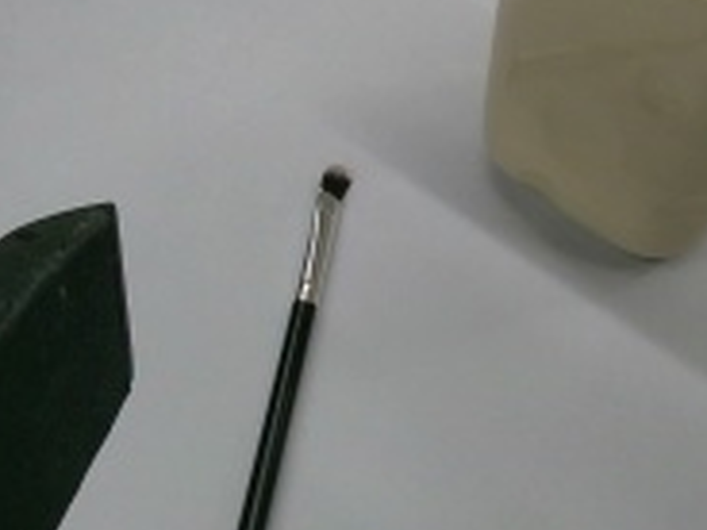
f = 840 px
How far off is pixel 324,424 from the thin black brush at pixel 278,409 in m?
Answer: 0.013
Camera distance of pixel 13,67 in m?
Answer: 0.313
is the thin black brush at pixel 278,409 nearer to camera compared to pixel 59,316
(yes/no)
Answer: no
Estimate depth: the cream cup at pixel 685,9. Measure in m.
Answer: 0.178
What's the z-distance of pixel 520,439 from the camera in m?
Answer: 0.231
